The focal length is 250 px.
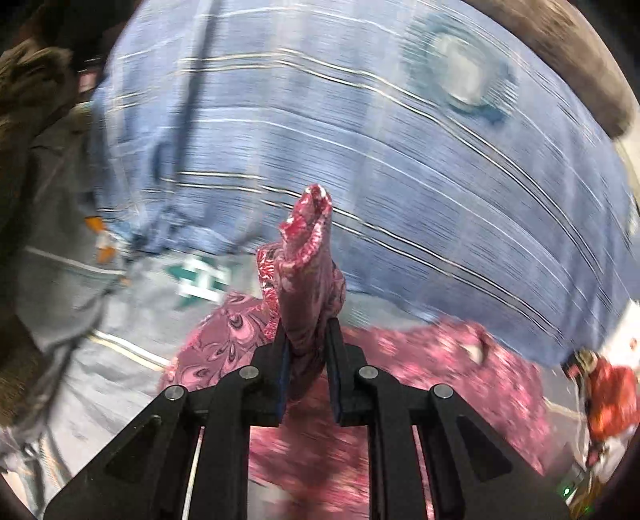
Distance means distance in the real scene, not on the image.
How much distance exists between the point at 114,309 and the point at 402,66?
404 mm

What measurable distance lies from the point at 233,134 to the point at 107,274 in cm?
22.5

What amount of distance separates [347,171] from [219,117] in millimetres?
143

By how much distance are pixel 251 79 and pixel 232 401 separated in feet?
0.867

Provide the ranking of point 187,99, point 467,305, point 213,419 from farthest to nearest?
point 467,305, point 187,99, point 213,419

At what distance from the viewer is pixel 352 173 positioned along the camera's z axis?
0.224 meters

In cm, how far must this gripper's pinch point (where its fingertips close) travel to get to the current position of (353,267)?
14.9

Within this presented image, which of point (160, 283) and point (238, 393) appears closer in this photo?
point (238, 393)

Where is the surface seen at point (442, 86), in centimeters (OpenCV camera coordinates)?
(13.3, -18.7, 18.1)

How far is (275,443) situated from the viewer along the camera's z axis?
17.0 centimetres

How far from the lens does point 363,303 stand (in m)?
0.288

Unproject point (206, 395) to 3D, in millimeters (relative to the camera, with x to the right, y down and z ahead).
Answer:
(-36, 43, 69)

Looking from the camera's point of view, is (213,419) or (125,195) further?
(125,195)

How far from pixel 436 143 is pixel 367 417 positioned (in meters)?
0.243

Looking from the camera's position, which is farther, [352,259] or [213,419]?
[352,259]

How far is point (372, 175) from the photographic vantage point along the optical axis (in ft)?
0.731

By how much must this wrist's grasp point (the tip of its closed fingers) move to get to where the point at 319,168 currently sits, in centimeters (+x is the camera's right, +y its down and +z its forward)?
(0.5, -12.8, 9.4)

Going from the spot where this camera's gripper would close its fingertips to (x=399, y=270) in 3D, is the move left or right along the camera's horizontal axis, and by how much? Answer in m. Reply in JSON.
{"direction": "right", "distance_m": 0.095}

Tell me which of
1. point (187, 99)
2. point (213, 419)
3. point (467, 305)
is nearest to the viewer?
point (213, 419)

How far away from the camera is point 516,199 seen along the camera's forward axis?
0.687 ft

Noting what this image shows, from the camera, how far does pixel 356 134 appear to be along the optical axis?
20.9cm

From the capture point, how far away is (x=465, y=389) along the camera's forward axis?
216mm

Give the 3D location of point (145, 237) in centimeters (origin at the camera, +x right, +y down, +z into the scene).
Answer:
(-21.4, -3.5, 25.7)

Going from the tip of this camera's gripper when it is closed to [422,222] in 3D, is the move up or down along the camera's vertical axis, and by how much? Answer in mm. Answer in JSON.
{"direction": "up", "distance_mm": 80}

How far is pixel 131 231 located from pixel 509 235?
1.531 ft

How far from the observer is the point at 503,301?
0.261 meters

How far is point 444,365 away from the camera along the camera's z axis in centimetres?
23.5
